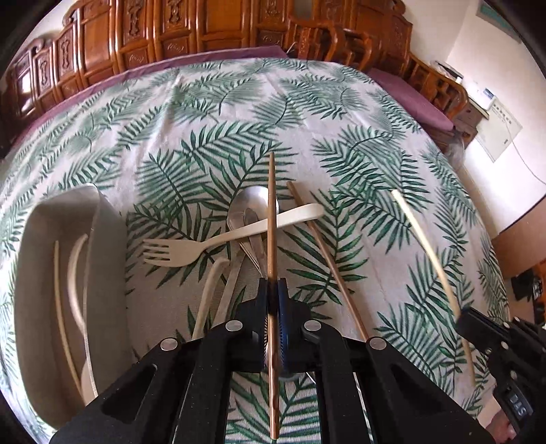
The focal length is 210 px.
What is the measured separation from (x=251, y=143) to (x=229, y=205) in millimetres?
89

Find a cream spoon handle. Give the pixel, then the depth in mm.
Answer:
(208, 301), 148 mm

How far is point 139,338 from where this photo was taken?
0.411ft

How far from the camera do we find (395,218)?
203 mm

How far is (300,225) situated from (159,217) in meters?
0.130

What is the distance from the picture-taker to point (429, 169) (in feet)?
0.853

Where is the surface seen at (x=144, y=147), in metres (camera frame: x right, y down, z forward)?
(-0.161, -0.107, 0.213)

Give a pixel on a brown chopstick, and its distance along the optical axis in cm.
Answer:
(271, 219), 14.9 cm

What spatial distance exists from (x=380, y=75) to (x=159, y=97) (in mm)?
1033

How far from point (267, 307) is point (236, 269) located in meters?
0.070

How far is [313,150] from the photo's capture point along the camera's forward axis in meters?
0.234

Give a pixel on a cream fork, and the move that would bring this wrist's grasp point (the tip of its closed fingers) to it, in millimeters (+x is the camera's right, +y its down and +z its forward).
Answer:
(191,248), offset (-66, -22, 32)

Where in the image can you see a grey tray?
[109, 239]

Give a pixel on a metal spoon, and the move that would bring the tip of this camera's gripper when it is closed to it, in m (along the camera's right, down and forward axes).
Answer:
[254,205], offset (-0.015, -0.057, 0.042)

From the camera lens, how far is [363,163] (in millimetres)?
236

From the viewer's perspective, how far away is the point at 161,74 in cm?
32.9

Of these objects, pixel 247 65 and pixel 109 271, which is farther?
pixel 247 65

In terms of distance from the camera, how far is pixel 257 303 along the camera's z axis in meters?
0.097

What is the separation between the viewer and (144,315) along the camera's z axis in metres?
0.134

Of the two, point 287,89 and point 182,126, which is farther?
point 287,89

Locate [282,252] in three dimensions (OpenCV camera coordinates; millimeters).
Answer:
(8, 16, 172)
